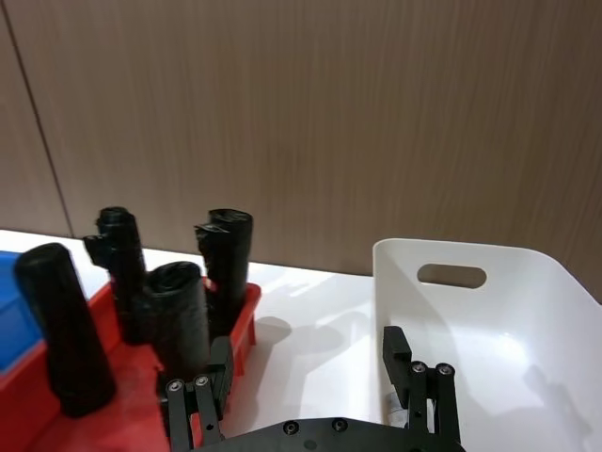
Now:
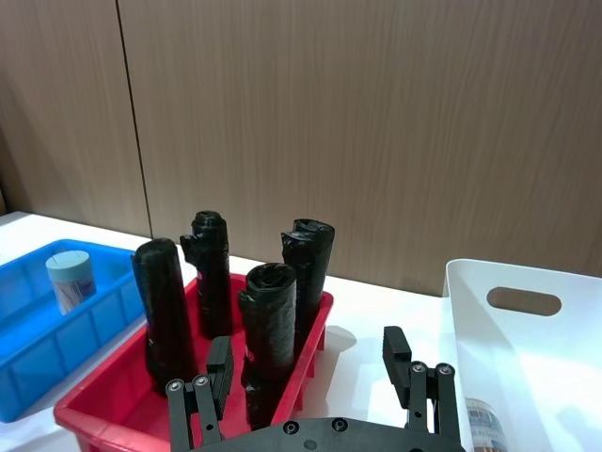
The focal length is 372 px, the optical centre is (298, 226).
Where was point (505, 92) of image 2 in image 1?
[424, 64]
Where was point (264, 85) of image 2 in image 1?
[176, 63]
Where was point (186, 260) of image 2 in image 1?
[94, 263]
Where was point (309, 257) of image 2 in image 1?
[227, 250]
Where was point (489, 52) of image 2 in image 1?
[405, 22]
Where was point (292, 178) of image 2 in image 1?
[216, 164]
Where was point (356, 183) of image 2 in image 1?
[283, 165]
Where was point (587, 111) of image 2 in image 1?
[501, 82]
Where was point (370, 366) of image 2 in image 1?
[305, 357]
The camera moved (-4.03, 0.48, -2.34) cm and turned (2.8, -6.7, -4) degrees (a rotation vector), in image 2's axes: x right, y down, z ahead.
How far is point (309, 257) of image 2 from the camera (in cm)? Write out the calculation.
Same point in image 1: (227, 250)
Lens distortion: small
Corrected for the turn = (227, 250) rotated by (-2.8, 6.7, 4) degrees = (269, 264)
Disparity in x = 269 − 309 = -40 px
Pixels from centre = 269 − 298 = -29 px
Depth = (focal length × move right − pixels from centre × move ahead) / disparity = (372 × (-4.03) − (-29) × (-2.34)) / (-40) = (-1499.16 − 67.86) / (-40) = -1567.02 / (-40) = 39.2 cm
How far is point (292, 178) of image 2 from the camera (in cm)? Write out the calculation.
Same point in image 1: (216, 164)
Lens distortion: small
Corrected for the turn = (216, 164) rotated by (-2.8, 6.7, 4) degrees = (265, 180)
Disparity in x = 265 − 292 = -27 px
Pixels from centre = 265 − 298 = -33 px
Depth = (focal length × move right − pixels from centre × move ahead) / disparity = (372 × (-4.03) − (-33) × (-2.34)) / (-27) = (-1499.16 − 77.22) / (-27) = -1576.38 / (-27) = 58.4 cm
